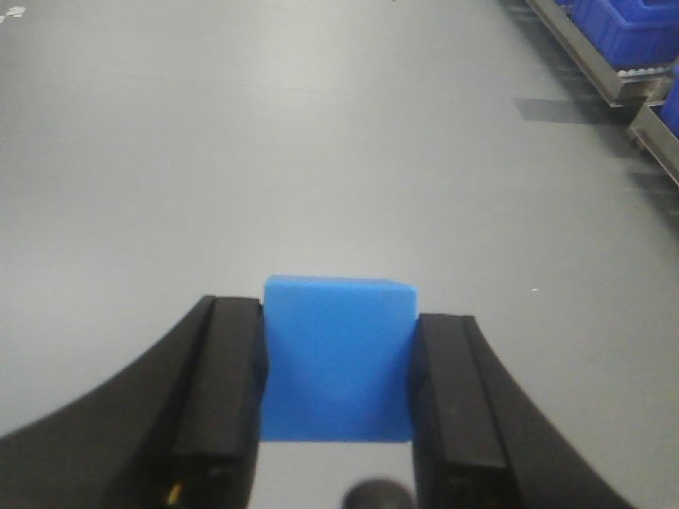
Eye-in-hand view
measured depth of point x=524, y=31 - 2.4 meters.
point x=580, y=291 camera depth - 1.4 meters.
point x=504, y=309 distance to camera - 1.3 meters.
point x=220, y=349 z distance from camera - 0.1 meters.
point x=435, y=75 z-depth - 2.0 meters.
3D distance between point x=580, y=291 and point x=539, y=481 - 1.5 meters.
